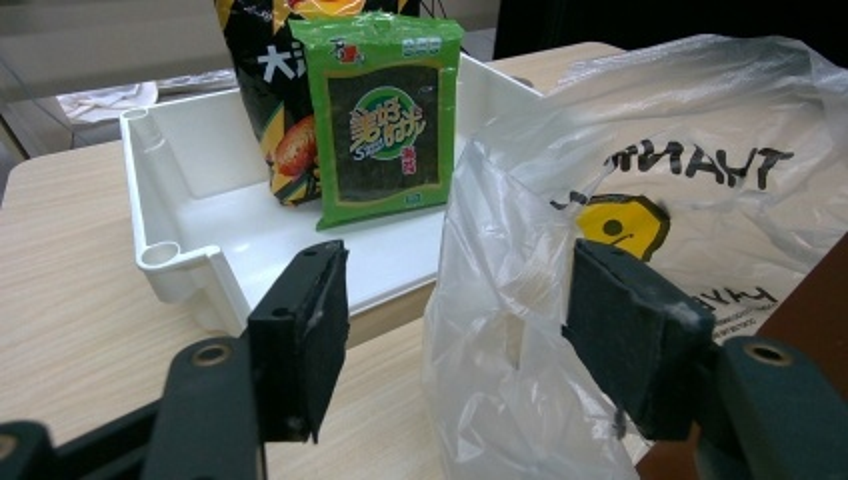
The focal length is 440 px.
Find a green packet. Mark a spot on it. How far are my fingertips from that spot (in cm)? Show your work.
Where the fingertips would meet: at (460, 269), depth ~ 11.4 cm
Green packet: at (381, 55), depth ~ 27.9 cm
Ahead = object depth - fingertip depth = 27.9 - 11.4 = 16.5 cm
Right of the fingertips ~ -3.7 cm
Down from the fingertips ~ -12.8 cm
Distance = sqrt(ahead**2 + right**2 + down**2) = sqrt(16.5**2 + (-3.7)**2 + (-12.8)**2) = 21.2 cm
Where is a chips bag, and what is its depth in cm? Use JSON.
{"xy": [269, 65], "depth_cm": 28.2}
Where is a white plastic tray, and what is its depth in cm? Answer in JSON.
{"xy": [217, 175], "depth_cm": 36.0}
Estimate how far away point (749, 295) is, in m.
0.264
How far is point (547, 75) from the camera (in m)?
0.598
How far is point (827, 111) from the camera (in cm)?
22.6
